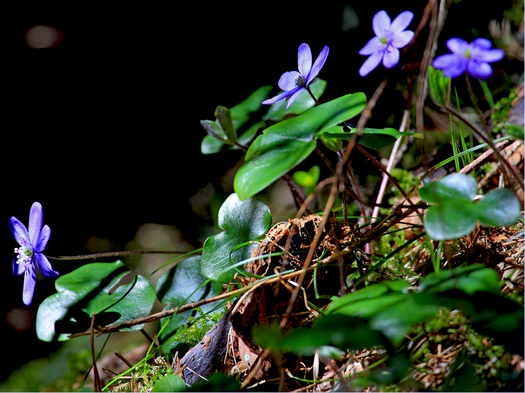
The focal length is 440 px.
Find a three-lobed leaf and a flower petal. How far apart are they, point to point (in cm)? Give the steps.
Three-lobed leaf: pixel (290, 143), depth: about 10.5 cm
Flower petal: pixel (35, 222), depth: about 13.0 cm
Offset across the image: about 7.5 cm
Depth offset = 13.0 - 10.5 = 2.5 cm
Distance = sqrt(offset across the image^2 + depth offset^2) = sqrt(7.5^2 + 2.5^2) = 7.9 cm
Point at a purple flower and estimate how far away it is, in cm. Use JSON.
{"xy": [31, 250], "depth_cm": 13.7}
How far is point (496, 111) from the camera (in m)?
0.17
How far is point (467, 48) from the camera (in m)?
0.09
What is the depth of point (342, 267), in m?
0.12
